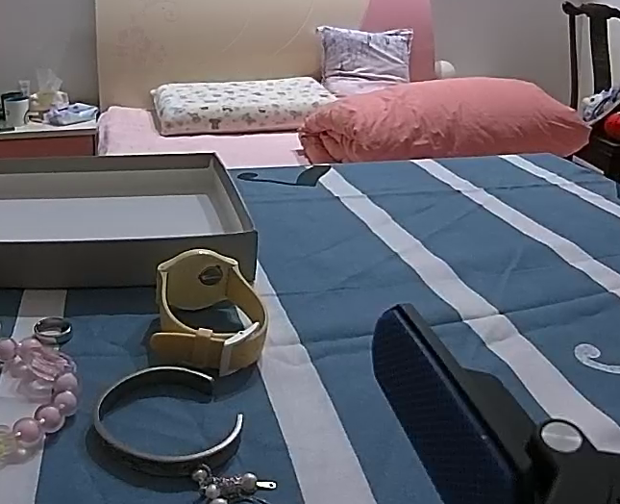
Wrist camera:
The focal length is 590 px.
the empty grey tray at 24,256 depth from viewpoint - 33.6 centimeters
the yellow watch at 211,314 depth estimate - 35.0 centimeters
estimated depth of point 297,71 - 238.9 centimeters
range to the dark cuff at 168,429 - 25.2 centimeters
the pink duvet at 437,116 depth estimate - 139.5 centimeters
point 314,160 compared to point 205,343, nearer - Point 205,343
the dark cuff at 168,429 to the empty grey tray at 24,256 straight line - 16.0 centimeters
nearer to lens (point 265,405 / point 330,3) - Point 265,405
